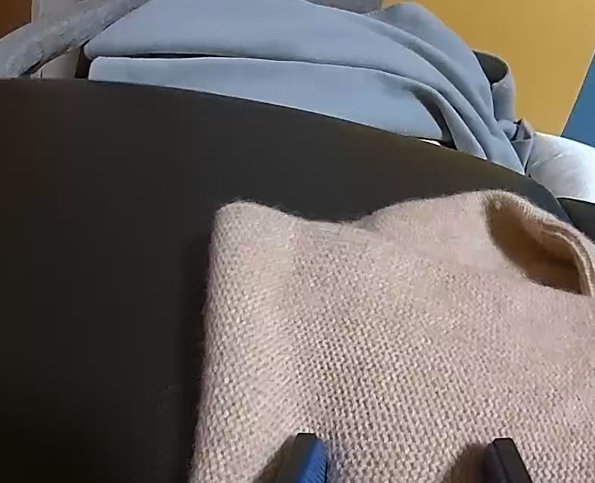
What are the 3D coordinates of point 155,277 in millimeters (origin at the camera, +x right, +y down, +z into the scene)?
(-54, 12, 169)

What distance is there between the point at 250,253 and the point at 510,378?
0.089 meters

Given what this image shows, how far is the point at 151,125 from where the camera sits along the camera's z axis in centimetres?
26.1

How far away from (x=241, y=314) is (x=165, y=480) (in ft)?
0.168

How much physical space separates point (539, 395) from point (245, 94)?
0.437 m

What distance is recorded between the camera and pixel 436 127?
0.543 m

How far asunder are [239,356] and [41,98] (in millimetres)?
266

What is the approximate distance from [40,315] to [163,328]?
4.7cm

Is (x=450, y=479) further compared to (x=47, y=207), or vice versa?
(x=47, y=207)

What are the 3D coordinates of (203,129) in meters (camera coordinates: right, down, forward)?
(-0.056, -0.065, 0.263)

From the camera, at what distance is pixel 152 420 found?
0.125 meters

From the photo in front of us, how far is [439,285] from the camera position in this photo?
0.145 meters

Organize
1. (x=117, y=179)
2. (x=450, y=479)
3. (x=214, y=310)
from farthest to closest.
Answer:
(x=117, y=179) → (x=214, y=310) → (x=450, y=479)

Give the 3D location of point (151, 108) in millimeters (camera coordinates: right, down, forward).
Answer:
(-94, -85, 279)

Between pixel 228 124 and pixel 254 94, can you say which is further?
pixel 254 94

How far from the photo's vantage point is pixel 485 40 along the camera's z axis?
2.259 feet

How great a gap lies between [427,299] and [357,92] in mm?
410

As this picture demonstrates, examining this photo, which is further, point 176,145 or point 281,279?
point 176,145

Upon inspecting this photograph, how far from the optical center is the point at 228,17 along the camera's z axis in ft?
1.835

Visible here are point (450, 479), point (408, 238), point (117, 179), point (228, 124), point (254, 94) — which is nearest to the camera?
point (450, 479)

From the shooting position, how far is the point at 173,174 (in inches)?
8.79

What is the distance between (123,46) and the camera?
0.517 metres

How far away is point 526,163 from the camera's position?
657 millimetres
